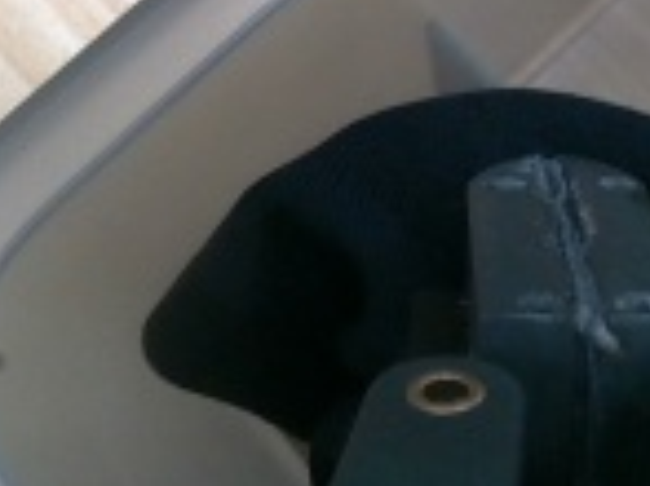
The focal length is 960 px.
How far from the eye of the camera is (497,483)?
0.206ft

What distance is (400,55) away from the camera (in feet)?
0.319

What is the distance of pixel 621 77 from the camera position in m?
0.160

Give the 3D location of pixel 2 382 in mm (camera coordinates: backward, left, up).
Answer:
(-87, 27, -12)

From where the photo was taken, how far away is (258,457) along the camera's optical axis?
0.504 ft

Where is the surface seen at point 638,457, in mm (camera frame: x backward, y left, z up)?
(-79, -26, -18)

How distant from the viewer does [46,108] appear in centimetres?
8.6

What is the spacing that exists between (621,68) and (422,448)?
0.113 metres

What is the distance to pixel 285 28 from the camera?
9.0 centimetres

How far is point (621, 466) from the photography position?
79mm

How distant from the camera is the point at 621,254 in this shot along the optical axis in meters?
0.082

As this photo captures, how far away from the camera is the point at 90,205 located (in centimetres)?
8.9

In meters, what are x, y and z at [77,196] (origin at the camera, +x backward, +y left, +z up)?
(-0.087, 0.021, 0.004)
